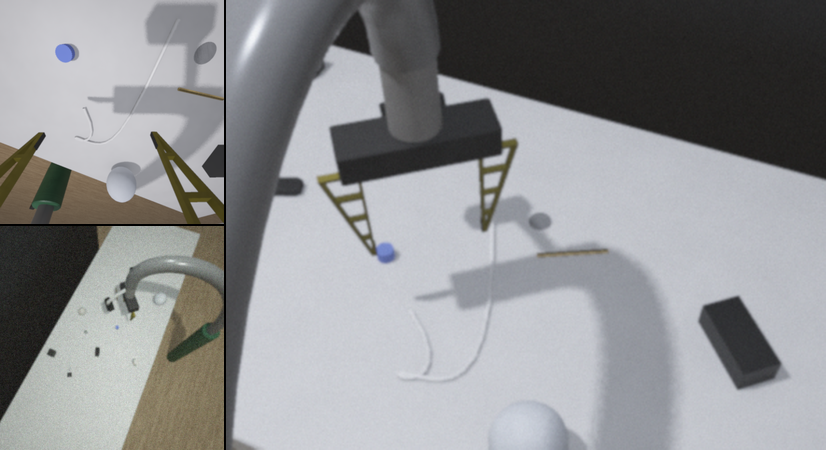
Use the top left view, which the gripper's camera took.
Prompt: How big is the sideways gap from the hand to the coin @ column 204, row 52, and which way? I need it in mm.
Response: Right: 128 mm.

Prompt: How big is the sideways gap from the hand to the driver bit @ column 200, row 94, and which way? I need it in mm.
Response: Right: 144 mm.

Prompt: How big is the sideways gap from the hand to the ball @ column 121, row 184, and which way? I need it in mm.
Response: Right: 32 mm.

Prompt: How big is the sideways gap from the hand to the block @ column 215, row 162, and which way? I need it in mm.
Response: Right: 236 mm.

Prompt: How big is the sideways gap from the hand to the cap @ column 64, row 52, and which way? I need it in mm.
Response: Left: 38 mm.

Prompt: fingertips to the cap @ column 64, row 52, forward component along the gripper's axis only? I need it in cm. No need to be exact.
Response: 7 cm.

